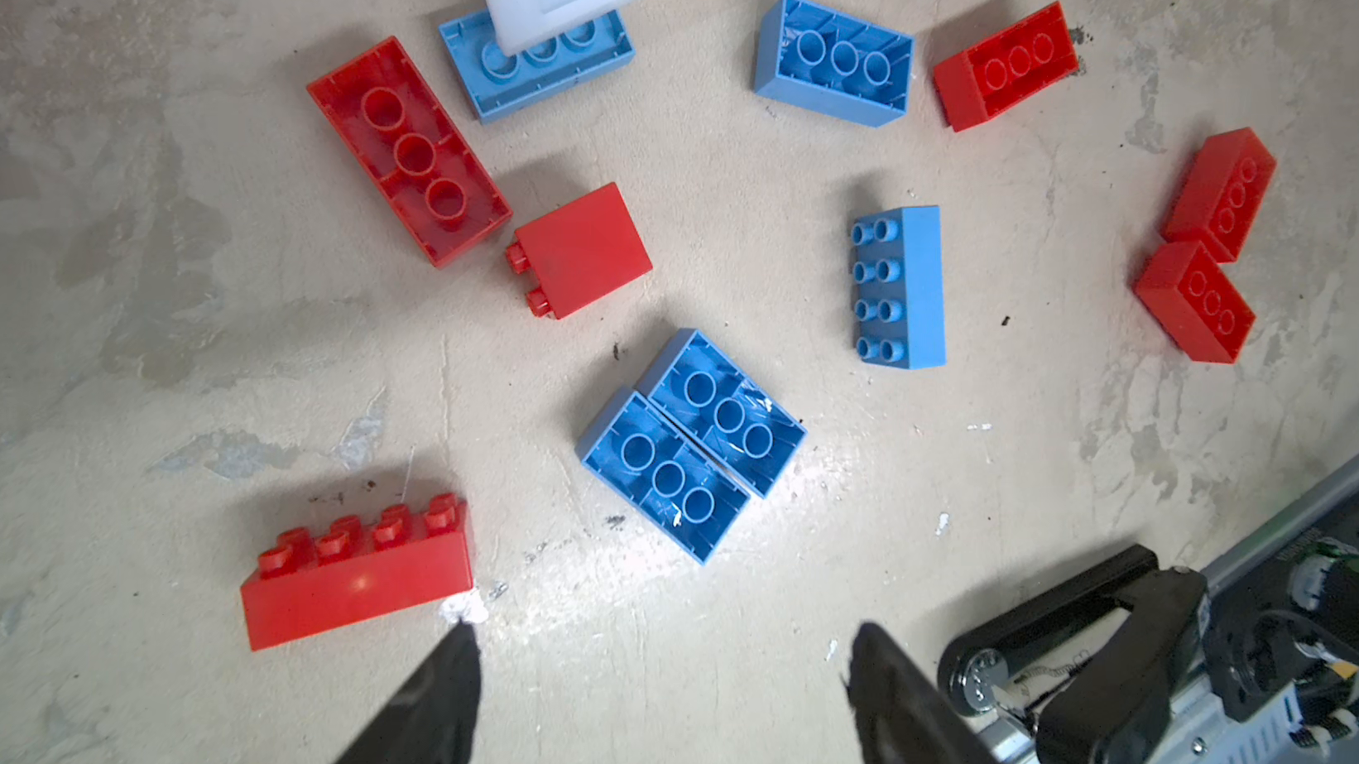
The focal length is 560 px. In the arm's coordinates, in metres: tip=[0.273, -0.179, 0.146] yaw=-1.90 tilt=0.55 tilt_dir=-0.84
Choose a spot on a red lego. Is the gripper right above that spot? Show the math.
Red lego: at (356, 581)
Where the gripper would land: (561, 468)
Offset right in the picture ≈ -0.067 m
Offset up in the picture ≈ -0.022 m
Picture right, in the arm's axes = (cos(yaw), sin(yaw)) = (cos(-1.90), sin(-1.90)) = (-0.323, -0.946)
Picture up, in the arm's axes = (-sin(yaw), cos(yaw)) = (0.946, -0.323)
Move = offset right × picture right + offset up × picture up = -0.067 × (-0.323, -0.946) + (-0.022) × (0.946, -0.323) = (0.001, 0.070) m
New position = tip + move = (0.273, -0.179) + (0.001, 0.070) = (0.274, -0.109) m
Length of the move = √(0.001² + 0.070²) = 0.070 m
Lined up (within 0.02 m)? 0.070 ≥ 0.02, so no
